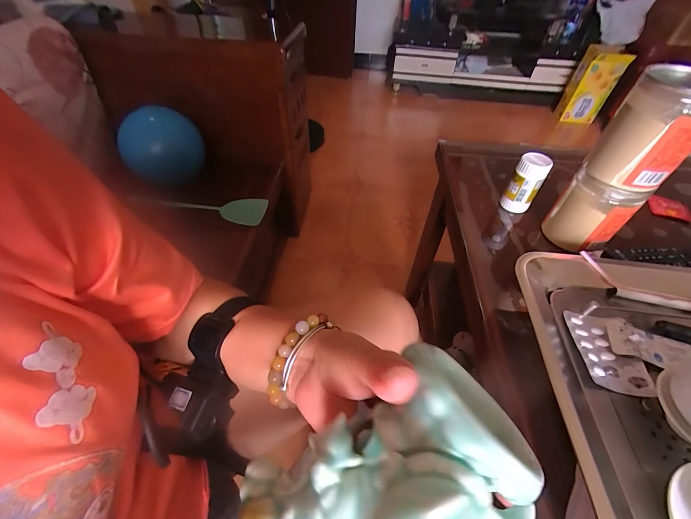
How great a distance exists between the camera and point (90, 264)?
184 millimetres

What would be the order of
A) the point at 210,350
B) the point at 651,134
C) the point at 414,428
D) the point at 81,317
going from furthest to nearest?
the point at 651,134 → the point at 210,350 → the point at 81,317 → the point at 414,428

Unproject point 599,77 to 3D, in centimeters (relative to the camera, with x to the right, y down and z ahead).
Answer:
(142.9, -102.3, 173.0)

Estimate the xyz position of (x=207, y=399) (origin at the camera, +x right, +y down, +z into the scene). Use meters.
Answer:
(-0.106, 0.106, 0.232)

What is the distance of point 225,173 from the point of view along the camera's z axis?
0.99 m

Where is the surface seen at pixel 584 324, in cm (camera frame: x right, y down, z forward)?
(24.6, 6.8, 31.6)

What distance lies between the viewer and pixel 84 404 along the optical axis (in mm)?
158

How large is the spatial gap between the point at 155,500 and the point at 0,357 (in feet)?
0.65

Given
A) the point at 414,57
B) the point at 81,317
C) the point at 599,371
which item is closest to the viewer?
the point at 81,317

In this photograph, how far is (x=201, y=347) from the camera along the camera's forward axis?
0.26 meters

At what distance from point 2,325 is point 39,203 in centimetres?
5.7

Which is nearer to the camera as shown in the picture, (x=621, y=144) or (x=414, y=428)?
(x=414, y=428)

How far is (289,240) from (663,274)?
1007 millimetres

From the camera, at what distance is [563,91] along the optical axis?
1935 mm

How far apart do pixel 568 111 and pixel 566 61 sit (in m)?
0.29

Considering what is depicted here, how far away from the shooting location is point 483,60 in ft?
6.43

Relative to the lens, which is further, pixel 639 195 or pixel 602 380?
pixel 639 195

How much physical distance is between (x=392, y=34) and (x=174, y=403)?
6.868 feet

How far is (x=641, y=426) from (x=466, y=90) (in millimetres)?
2217

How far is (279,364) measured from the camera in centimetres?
21.6

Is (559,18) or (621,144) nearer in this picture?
(621,144)

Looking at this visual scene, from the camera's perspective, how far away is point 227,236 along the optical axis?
0.89m

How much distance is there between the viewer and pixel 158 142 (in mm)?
806
